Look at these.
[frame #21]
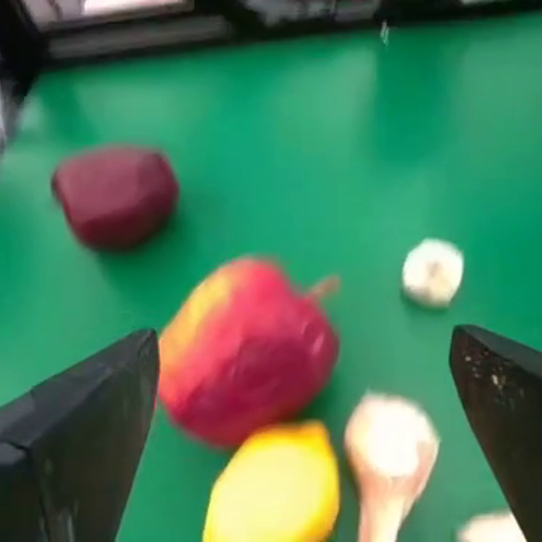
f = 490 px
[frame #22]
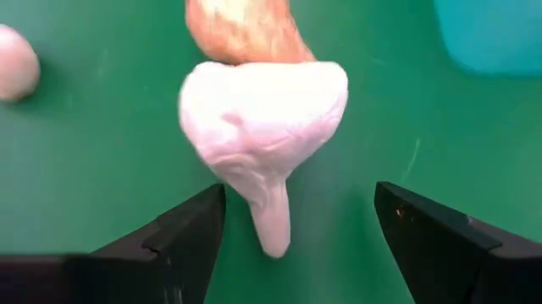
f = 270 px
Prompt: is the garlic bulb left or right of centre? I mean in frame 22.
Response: left

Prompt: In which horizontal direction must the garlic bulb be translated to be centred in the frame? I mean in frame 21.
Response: left

